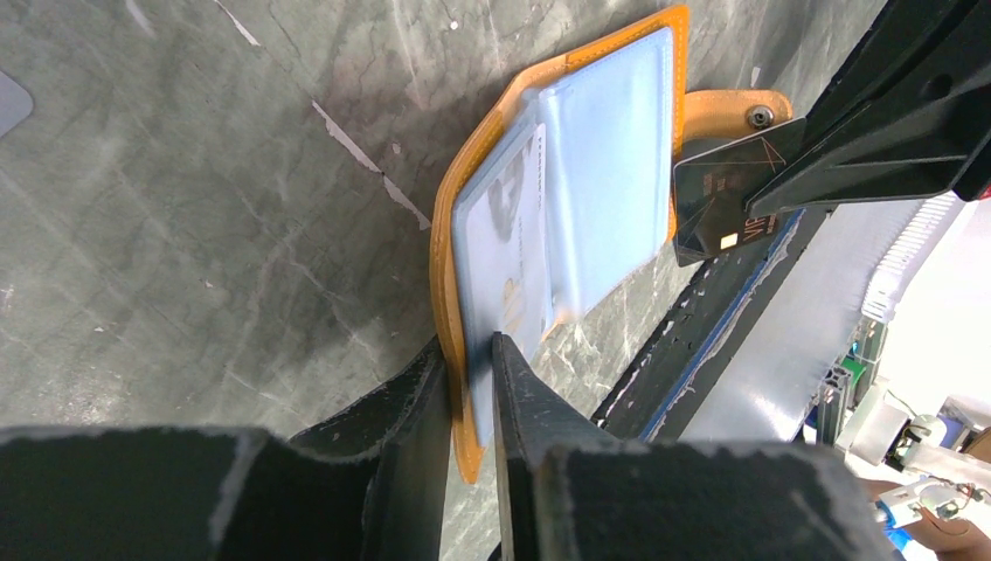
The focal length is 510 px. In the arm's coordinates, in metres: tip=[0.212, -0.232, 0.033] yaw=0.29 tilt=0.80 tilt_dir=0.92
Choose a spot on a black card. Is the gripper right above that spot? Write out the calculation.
Black card: at (720, 175)
Spot straight below the gripper: (473, 342)
Error right in the picture ≈ 0.144 m
Error up in the picture ≈ 0.027 m
Picture right, in the arm's axes = (cos(yaw), sin(yaw)) = (cos(0.29), sin(0.29)) = (0.958, 0.286)
Picture up, in the arm's axes = (-sin(yaw), cos(yaw)) = (-0.286, 0.958)
Move = error right × picture right + error up × picture up = 0.144 × (0.958, 0.286) + 0.027 × (-0.286, 0.958) = (0.130, 0.067) m
Target = tip + move = (0.212, -0.232) + (0.130, 0.067) = (0.342, -0.165) m
Distance to move = √(0.130² + 0.067²) = 0.146 m
Lined up (within 0.02 m)? 0.146 ≥ 0.02, so no
